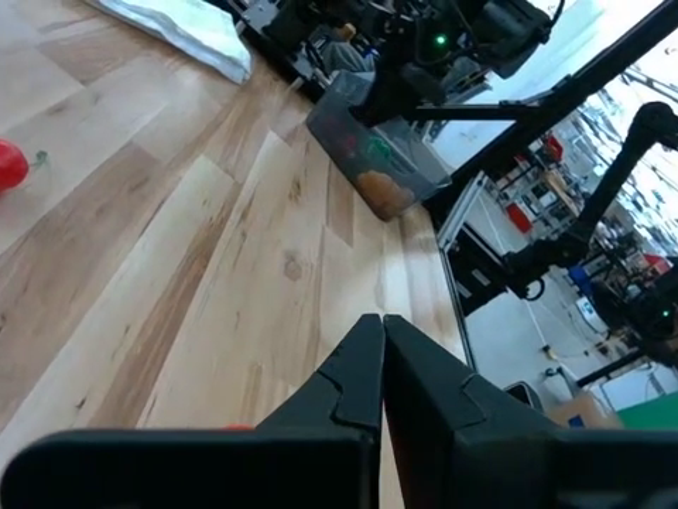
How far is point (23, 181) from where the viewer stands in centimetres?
24.1

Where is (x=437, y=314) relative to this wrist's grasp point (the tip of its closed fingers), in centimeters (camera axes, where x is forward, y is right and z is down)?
(43.9, 10.6, 5.2)

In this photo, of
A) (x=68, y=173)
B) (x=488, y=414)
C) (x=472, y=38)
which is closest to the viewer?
(x=488, y=414)

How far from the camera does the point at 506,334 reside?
355.7 cm

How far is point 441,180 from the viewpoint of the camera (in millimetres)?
664

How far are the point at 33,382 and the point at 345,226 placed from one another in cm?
35.9

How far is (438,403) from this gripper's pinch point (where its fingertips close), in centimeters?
4.5

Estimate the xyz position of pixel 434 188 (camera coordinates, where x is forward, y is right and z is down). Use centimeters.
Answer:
(60.0, 12.5, -8.6)

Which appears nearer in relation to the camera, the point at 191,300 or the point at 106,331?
the point at 106,331

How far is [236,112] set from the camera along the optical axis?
0.486 m

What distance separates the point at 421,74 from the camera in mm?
533

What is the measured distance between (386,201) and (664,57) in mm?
4745

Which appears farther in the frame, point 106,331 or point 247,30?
point 247,30

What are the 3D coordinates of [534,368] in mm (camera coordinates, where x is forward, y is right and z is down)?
(3550, 1540, 895)

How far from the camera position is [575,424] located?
319.1 cm

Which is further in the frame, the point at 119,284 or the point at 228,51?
the point at 228,51

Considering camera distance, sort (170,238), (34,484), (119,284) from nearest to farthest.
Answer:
(34,484), (119,284), (170,238)

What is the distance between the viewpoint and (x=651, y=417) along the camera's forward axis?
273.3 cm

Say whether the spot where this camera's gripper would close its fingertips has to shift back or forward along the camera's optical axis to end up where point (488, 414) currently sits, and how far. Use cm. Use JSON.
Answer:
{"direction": "back", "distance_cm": 4.8}

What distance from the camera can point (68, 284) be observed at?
0.224 m

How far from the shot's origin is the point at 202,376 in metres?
0.251

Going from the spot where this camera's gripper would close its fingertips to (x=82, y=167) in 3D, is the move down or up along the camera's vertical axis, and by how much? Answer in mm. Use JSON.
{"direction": "up", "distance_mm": 72}

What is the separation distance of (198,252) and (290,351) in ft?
0.302

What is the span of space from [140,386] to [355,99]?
46.8 cm

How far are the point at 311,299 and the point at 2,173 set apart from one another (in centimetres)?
22.3

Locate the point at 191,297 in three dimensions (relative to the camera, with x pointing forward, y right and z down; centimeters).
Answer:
(27.8, -8.9, 2.6)

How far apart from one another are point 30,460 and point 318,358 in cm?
30.9
